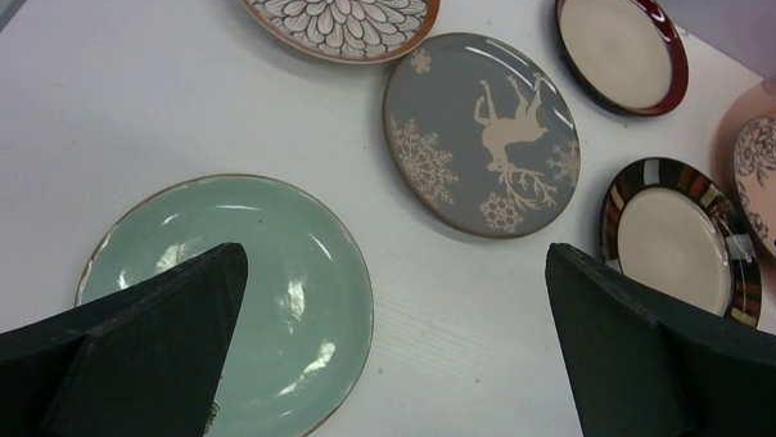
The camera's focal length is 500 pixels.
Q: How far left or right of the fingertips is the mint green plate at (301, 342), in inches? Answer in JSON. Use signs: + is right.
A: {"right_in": -3.0}
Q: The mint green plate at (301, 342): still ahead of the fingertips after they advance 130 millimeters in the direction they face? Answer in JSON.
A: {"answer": false}
